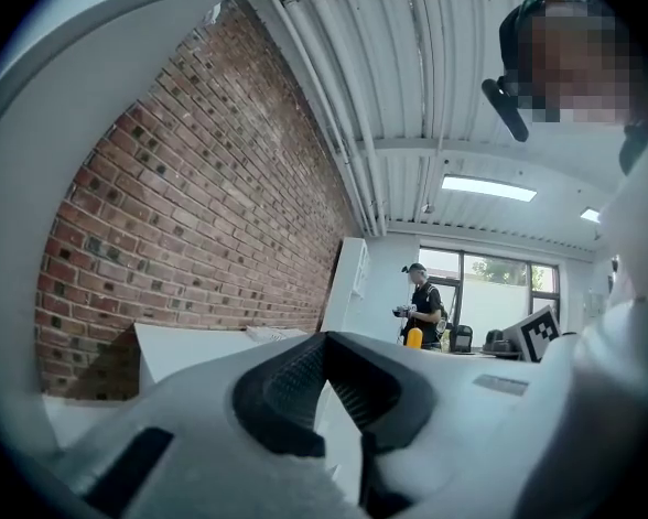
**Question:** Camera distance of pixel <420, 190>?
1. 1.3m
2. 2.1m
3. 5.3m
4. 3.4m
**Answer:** 2. 2.1m

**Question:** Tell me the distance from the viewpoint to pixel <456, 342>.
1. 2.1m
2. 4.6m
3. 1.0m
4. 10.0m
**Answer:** 1. 2.1m

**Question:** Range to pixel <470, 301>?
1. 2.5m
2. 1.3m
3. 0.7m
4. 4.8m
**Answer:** 1. 2.5m

